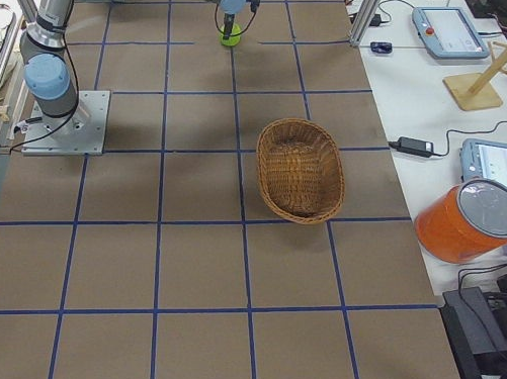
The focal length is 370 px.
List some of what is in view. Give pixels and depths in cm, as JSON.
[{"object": "blue teach pendant", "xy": [445, 32], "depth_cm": 151.8}, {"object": "woven wicker basket", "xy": [301, 168], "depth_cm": 112.7}, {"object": "black power adapter", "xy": [422, 147], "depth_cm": 124.6}, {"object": "wooden stand", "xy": [471, 91], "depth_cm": 137.1}, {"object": "orange plastic bucket", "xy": [460, 223], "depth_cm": 93.6}]
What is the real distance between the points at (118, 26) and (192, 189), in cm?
77.3
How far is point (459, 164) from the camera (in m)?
1.21
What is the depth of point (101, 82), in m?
1.32
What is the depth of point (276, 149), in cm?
116.7
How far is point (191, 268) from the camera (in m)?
1.00
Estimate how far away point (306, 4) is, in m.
1.53
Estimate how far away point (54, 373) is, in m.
0.88
